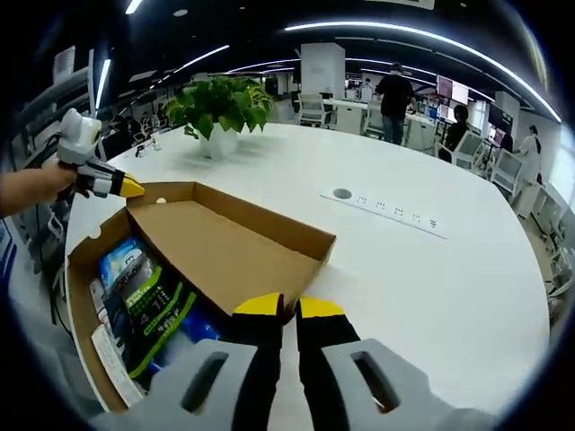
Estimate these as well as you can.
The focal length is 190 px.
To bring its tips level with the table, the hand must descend 4 inches.
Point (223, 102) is 8 inches above the table.
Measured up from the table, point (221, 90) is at 9 inches.
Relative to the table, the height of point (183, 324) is 3 inches.
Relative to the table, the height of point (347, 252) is 0 inches.
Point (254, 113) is 6 inches above the table.
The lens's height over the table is 8 inches.
